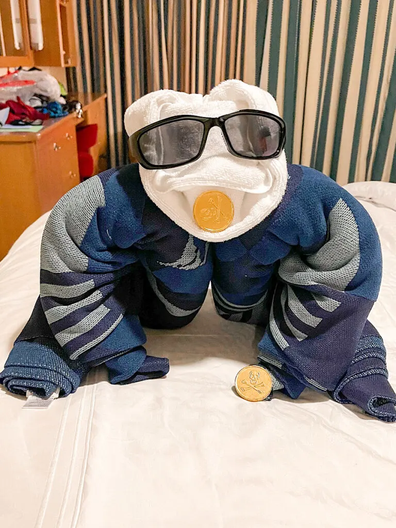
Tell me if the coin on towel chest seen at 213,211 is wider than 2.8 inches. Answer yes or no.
no
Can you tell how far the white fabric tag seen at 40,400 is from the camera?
about 26.7 inches
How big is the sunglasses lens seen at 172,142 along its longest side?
about 2.3 inches
